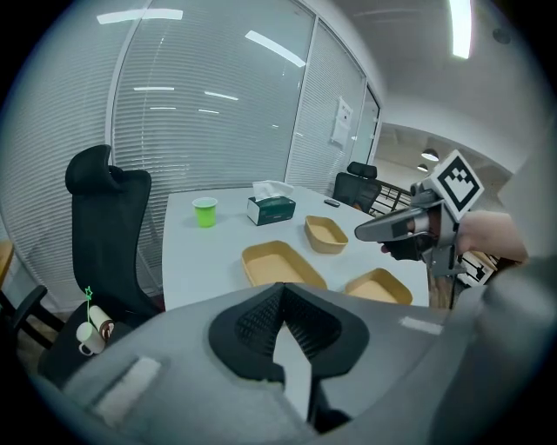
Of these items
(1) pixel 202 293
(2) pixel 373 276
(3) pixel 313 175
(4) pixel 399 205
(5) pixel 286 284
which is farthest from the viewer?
(4) pixel 399 205

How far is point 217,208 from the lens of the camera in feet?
1.657

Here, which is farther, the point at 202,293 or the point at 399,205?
the point at 399,205

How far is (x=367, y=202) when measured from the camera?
48.83 inches

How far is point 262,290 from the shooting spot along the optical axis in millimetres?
93

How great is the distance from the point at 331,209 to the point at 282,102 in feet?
2.548

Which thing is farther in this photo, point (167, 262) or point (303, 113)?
point (303, 113)

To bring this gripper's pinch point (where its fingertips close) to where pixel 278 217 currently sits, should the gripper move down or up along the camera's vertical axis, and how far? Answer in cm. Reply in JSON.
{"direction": "up", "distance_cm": 6.4}

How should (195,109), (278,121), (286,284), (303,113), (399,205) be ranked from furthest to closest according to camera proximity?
(399,205)
(303,113)
(278,121)
(195,109)
(286,284)

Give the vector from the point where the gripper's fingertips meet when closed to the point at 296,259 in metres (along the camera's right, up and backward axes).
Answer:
(0.028, -0.033, -0.173)

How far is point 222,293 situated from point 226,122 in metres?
0.794

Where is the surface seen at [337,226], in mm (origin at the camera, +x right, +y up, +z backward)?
(202, -20, -443)

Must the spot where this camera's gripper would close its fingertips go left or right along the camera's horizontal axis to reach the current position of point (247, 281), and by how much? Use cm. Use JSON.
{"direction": "left", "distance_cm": 7.2}

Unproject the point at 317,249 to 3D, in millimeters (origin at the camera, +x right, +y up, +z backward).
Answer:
(105, -80, -360)

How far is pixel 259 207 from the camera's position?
40.4 centimetres

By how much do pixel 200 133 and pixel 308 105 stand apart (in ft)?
2.719

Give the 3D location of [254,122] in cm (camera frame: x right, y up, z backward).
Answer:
(-15.5, 59.5, -68.1)

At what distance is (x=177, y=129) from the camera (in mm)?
465

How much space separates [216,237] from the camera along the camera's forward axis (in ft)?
1.122

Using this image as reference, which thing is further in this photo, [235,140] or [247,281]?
[235,140]

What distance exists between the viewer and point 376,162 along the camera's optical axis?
283.4 centimetres

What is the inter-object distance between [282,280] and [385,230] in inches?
8.13

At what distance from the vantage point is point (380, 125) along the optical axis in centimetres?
178.2

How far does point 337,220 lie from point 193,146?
81.3cm

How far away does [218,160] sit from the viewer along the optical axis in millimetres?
669

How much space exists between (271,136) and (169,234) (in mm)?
816

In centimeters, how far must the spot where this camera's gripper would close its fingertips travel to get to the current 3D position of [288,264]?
19.3
